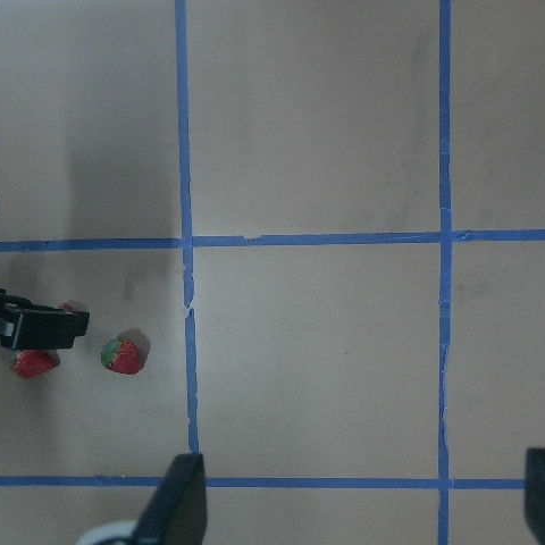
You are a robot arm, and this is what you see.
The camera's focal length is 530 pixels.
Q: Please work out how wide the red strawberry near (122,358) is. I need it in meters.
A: 0.04m
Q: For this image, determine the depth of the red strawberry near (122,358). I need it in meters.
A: 0.48m
